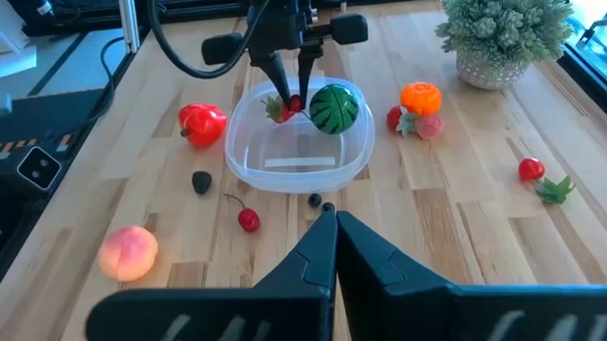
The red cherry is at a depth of 0.332 metres.
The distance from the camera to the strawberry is 0.409 metres.
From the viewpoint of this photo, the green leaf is 0.334 metres away.
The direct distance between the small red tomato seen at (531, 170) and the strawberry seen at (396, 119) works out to 0.164 metres.
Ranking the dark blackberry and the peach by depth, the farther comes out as the dark blackberry.
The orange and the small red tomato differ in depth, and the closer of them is the small red tomato.
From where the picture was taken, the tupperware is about 0.392 metres away.
